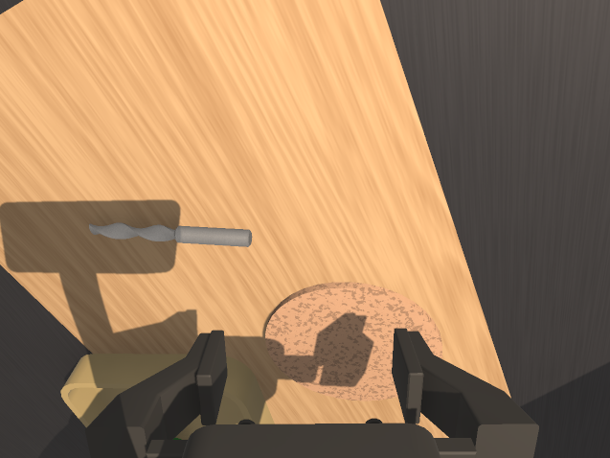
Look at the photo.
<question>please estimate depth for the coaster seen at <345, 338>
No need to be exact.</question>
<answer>0.24 meters</answer>
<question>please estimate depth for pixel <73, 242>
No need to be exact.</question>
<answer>0.23 meters</answer>
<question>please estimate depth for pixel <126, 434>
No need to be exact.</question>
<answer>0.14 meters</answer>
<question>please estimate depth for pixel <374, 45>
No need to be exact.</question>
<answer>0.16 meters</answer>
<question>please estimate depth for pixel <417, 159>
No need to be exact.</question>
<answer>0.18 meters</answer>
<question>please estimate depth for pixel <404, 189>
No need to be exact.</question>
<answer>0.19 meters</answer>
